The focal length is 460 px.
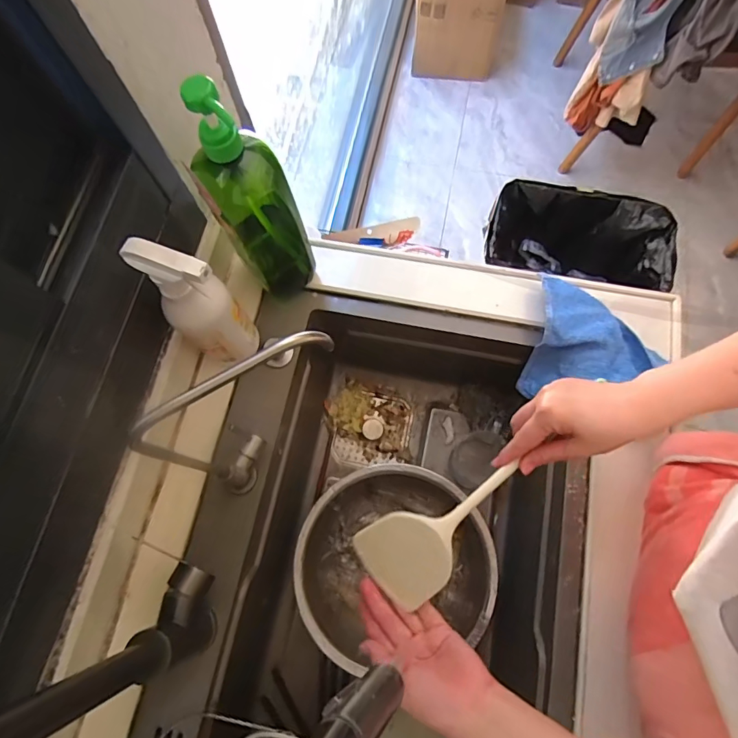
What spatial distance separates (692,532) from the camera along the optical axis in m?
0.37

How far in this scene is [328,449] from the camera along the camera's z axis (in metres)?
0.76

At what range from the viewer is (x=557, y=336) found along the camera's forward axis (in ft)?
1.80

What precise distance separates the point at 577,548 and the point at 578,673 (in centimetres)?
12.2

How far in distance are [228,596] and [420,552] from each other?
0.782 ft

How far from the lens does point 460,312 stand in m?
0.61

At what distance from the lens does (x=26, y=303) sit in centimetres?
34.8

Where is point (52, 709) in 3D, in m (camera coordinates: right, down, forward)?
(-0.202, 0.218, 0.293)

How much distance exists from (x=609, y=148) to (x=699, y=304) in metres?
0.59

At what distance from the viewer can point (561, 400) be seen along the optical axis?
41.5 centimetres

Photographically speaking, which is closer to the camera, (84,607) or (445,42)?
(84,607)

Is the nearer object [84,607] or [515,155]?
[84,607]

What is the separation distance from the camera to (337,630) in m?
0.63

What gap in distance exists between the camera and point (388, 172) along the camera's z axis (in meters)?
1.62

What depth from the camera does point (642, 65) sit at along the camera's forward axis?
1121 millimetres

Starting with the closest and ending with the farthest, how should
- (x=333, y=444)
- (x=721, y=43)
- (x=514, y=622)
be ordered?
(x=514, y=622) < (x=333, y=444) < (x=721, y=43)

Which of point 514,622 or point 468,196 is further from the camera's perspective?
point 468,196

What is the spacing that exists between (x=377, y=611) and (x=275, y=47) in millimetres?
2192

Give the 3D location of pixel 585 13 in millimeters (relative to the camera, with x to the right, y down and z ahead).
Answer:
(788, -1296, 1668)

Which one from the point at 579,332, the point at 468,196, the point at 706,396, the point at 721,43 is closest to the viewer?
the point at 706,396

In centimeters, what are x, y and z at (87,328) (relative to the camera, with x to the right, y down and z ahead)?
(-25.5, -3.7, 41.5)

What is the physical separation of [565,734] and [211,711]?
1.188 ft

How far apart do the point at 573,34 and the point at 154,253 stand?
6.632 feet
